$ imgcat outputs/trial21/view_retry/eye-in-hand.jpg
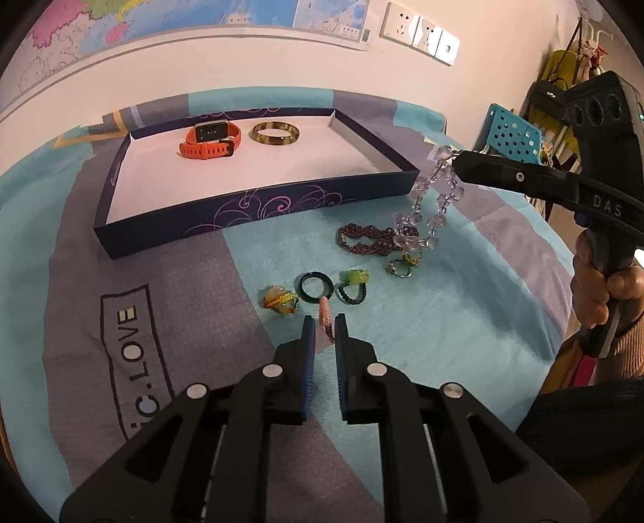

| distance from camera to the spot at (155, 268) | 0.141m |
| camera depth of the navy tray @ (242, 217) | 0.177m |
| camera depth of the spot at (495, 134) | 0.662m |
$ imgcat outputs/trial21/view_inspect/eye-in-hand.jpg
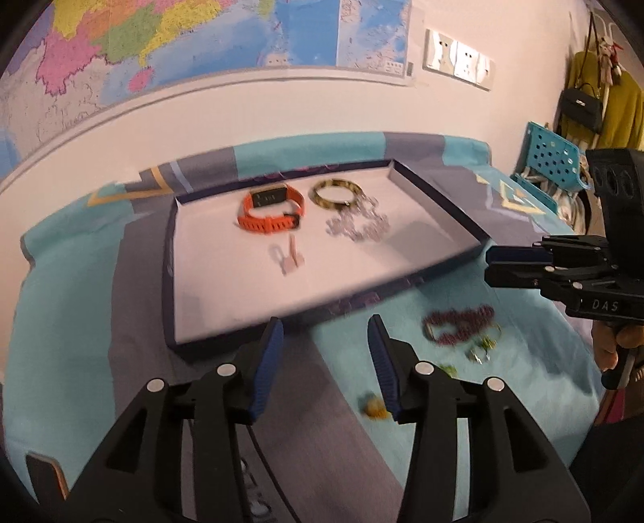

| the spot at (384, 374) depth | 0.086m |
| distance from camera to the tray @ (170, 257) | 0.185m |
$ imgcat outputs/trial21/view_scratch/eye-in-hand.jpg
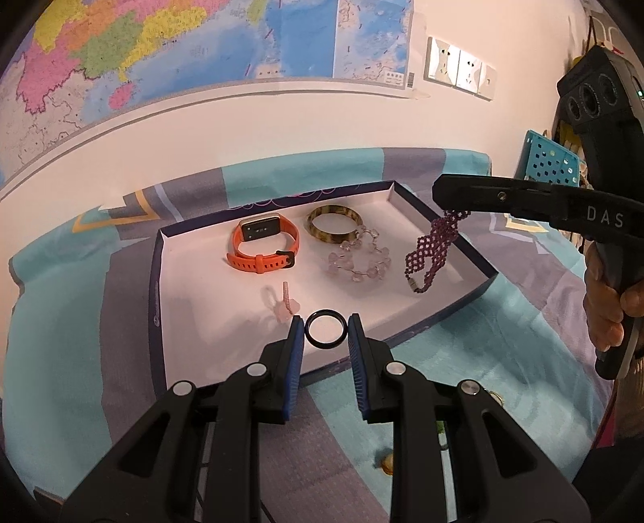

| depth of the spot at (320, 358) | 0.170m |
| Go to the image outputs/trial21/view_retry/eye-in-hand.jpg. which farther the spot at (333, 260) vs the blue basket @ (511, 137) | the blue basket @ (511, 137) |
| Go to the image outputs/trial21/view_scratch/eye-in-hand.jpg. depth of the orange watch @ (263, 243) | 0.251m |
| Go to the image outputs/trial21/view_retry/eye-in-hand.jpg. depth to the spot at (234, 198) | 0.160m |
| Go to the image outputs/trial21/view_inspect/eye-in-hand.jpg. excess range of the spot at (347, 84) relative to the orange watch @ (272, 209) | 0.046m |
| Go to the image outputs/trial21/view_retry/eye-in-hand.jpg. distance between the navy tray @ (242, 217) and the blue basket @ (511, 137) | 0.931m |
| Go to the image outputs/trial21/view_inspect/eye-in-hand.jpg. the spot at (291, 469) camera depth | 0.105m |
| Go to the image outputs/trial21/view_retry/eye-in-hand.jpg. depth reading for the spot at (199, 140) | 0.249m |
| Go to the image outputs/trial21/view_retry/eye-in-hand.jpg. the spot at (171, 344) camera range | 0.115m |
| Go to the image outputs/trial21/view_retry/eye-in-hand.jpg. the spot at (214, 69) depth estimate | 0.267m |
